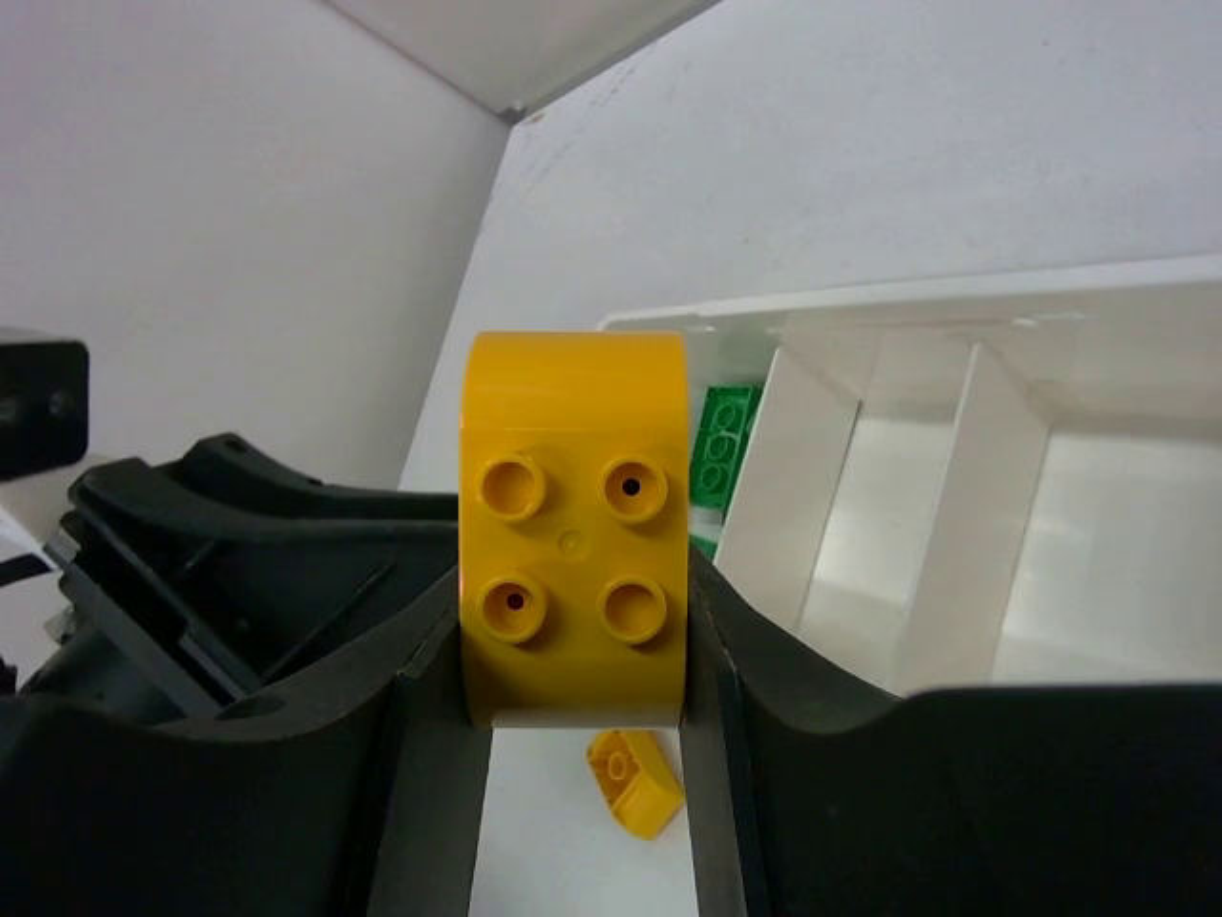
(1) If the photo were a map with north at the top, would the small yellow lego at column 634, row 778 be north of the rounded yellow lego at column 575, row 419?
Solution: no
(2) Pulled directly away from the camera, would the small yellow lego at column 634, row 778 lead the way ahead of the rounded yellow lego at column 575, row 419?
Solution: yes
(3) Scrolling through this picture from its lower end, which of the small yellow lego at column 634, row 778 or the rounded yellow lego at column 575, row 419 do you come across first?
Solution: the small yellow lego
